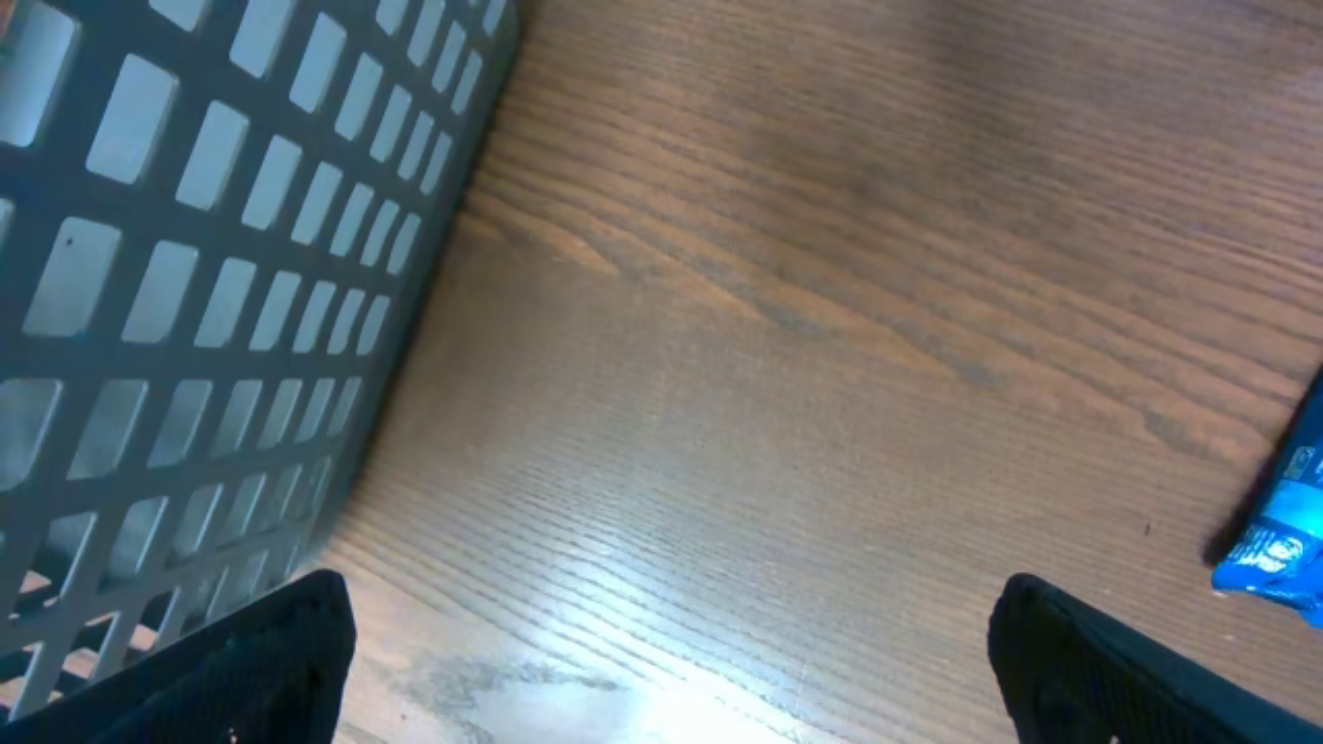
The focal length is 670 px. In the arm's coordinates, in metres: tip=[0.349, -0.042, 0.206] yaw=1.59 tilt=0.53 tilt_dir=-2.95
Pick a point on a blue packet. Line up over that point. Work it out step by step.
Blue packet: at (1270, 567)
Where the gripper would land: (711, 476)
Offset right in the picture: about 0.223 m
Offset up in the picture: about -0.030 m
Picture right, in the arm's axes = (cos(yaw), sin(yaw)) = (cos(1.59), sin(1.59)) = (-0.019, 1.000)
Picture up, in the arm's axes = (-sin(yaw), cos(yaw)) = (-1.000, -0.019)
Move = offset right * picture right + offset up * picture up = 0.223 * (-0.019, 1.000) + (-0.030) * (-1.000, -0.019) = (0.026, 0.224) m
Goal = tip + move = (0.349, -0.042) + (0.026, 0.224) = (0.375, 0.182) m
Distance to move = sqrt(0.026^2 + 0.224^2) = 0.226 m
Lined up before moving (within 0.02 m)? 0.226 >= 0.02, so no
